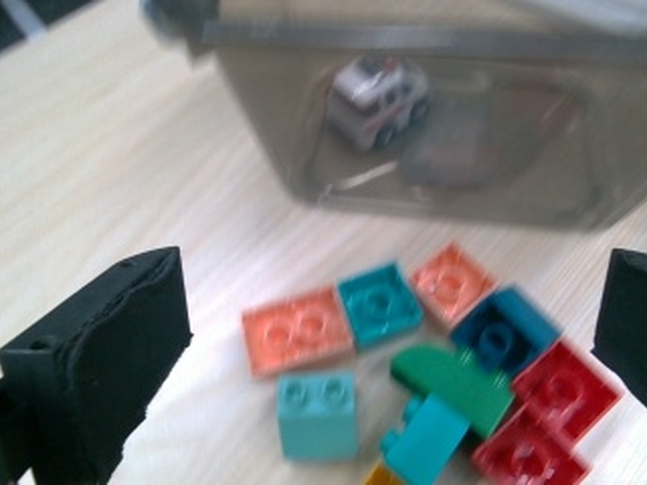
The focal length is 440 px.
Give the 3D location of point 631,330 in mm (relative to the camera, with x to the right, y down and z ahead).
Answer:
(59, 17, 80)

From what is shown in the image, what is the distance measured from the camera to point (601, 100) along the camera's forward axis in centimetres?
14.4

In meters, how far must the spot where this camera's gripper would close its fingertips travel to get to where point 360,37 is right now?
0.074

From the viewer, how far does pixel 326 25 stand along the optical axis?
0.138m

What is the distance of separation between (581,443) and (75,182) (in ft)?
1.059

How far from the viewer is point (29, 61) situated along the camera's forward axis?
1.227ft

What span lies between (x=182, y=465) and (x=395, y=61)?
191 millimetres

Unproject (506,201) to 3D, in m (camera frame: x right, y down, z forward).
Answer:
(0.093, -0.021, 0.217)

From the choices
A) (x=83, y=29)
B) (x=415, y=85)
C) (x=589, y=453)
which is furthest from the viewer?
(x=83, y=29)

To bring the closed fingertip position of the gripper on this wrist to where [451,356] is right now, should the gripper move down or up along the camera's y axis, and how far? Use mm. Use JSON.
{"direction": "down", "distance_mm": 40}

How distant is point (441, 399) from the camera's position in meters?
0.171

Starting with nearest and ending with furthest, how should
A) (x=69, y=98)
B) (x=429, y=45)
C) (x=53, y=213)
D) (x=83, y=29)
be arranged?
(x=429, y=45) → (x=53, y=213) → (x=69, y=98) → (x=83, y=29)

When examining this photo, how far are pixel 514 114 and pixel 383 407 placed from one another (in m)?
0.138

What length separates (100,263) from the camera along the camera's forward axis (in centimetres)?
26.2

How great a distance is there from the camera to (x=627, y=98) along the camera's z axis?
0.460 ft

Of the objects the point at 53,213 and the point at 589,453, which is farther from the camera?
the point at 53,213

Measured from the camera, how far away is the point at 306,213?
26.1 cm

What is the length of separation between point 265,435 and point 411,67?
168 mm

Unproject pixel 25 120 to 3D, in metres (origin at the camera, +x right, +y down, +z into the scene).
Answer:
(-0.219, -0.090, 0.336)

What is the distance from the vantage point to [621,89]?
0.452 feet

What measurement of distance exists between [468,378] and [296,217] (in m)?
0.134

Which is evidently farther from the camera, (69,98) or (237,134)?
(69,98)

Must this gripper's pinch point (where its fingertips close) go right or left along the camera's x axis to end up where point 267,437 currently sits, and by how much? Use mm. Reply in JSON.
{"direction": "left", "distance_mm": 42}

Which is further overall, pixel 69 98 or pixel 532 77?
pixel 69 98

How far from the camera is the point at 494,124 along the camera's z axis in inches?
6.55

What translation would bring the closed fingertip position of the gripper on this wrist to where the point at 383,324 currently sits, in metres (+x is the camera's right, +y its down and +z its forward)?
(0.011, 0.031, 0.091)

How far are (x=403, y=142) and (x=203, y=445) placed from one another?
165 mm
